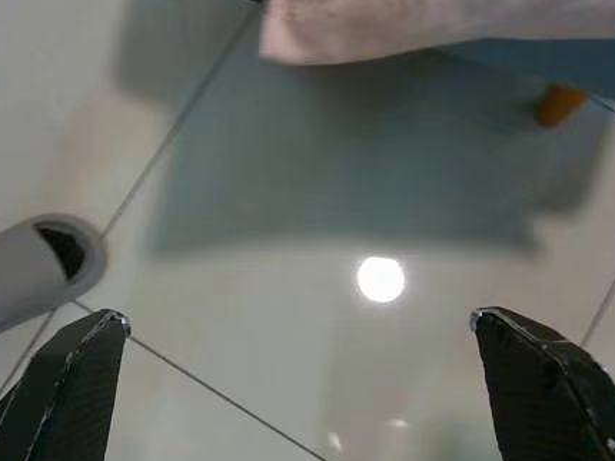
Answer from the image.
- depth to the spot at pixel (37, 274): 70.7 cm
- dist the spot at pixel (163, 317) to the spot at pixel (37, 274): 16.6 cm
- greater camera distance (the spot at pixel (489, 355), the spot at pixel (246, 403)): the spot at pixel (246, 403)
